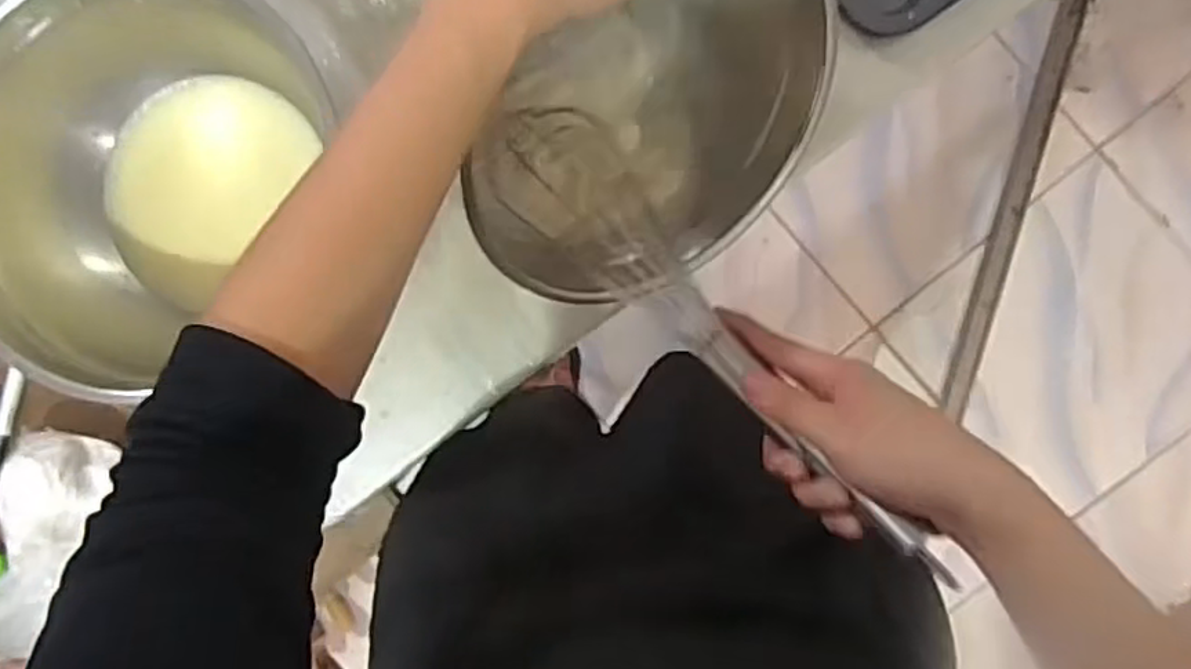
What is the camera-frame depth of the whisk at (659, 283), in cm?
46.4
